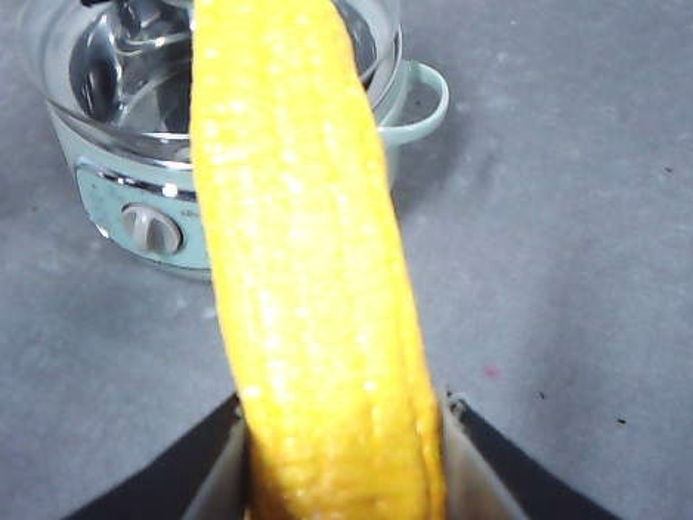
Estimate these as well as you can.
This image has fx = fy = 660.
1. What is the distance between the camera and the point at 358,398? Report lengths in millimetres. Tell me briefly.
109 mm or so.
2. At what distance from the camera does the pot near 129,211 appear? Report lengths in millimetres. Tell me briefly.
411 mm.
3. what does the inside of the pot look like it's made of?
shiny metal
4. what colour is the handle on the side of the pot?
pale mint green
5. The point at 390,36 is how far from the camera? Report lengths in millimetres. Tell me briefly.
Estimated at 456 mm.
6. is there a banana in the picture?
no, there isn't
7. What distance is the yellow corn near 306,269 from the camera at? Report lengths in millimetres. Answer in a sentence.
The camera is 111 mm from the yellow corn near 306,269.
